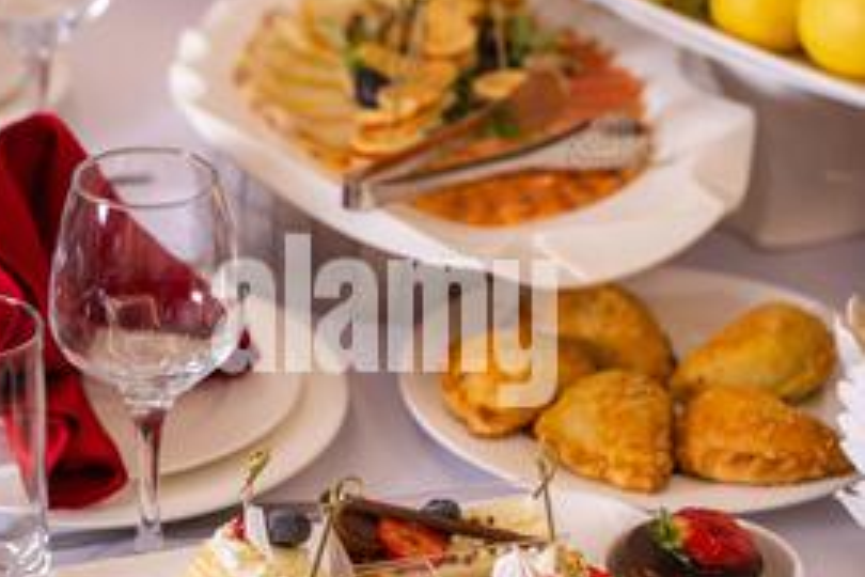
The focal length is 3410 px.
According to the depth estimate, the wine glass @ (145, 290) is 1.64 metres from the camera.
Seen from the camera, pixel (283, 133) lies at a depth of 2.02 metres.
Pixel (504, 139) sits 2.01 metres from the camera.
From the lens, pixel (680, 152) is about 2.00 metres away.
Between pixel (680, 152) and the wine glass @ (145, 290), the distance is 0.47 metres.
